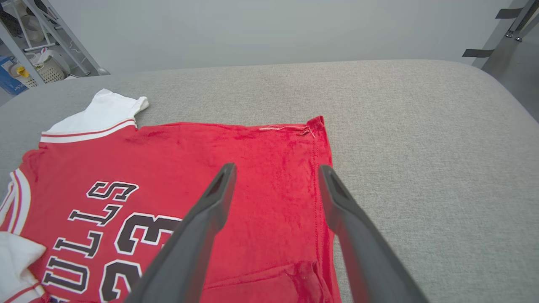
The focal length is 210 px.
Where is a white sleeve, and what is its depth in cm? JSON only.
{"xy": [113, 107], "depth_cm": 31.4}
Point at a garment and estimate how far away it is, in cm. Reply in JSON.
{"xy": [111, 182], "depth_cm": 24.1}
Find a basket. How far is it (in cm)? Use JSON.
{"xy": [51, 73], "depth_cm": 106.2}
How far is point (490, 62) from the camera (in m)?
0.472
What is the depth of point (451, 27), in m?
0.422
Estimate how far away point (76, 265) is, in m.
0.196
